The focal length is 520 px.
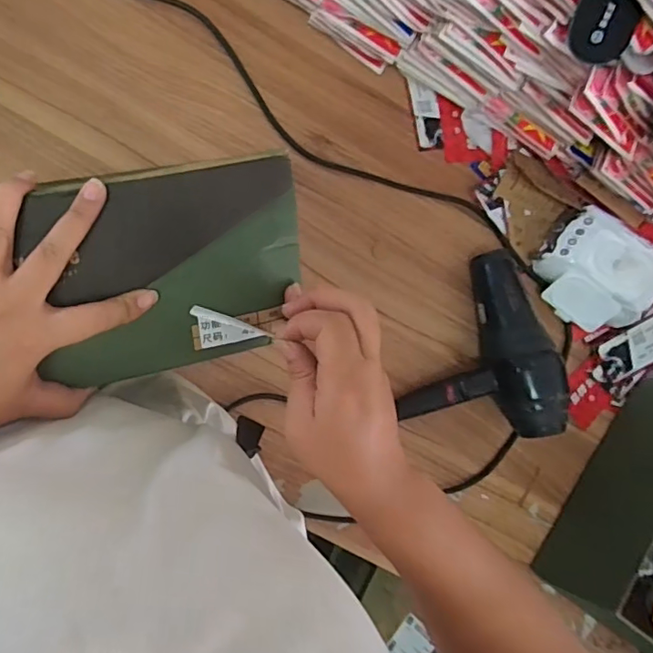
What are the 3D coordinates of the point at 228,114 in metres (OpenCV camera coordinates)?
(-0.134, -0.273, 0.665)

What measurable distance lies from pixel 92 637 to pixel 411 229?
66.8 cm

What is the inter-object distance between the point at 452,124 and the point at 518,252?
0.663 feet

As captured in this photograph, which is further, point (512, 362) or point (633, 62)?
point (512, 362)

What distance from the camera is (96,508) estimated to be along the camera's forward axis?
0.21m

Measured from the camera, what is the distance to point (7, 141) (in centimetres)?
57.1

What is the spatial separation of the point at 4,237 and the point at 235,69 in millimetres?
495

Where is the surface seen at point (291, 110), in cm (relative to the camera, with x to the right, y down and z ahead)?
(-5.4, -28.2, 69.5)

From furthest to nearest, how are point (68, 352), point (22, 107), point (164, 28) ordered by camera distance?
point (164, 28) → point (22, 107) → point (68, 352)

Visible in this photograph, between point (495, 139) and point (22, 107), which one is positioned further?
point (495, 139)

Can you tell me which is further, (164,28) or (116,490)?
(164,28)

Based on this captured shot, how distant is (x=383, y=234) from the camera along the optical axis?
29.28 inches

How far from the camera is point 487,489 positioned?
0.77m

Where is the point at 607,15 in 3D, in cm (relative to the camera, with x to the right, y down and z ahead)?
(25.5, -29.7, 57.6)

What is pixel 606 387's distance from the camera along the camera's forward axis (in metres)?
0.85

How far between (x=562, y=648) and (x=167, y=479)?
0.26 metres

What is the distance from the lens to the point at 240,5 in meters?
0.68

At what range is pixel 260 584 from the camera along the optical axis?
22.2 centimetres

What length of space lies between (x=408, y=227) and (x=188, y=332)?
1.580 feet

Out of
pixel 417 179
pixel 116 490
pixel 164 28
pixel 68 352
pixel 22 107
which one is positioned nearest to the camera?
pixel 116 490

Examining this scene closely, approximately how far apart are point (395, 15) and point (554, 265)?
38.2cm

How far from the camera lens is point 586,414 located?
827 mm

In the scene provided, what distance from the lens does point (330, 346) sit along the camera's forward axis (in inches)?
11.82
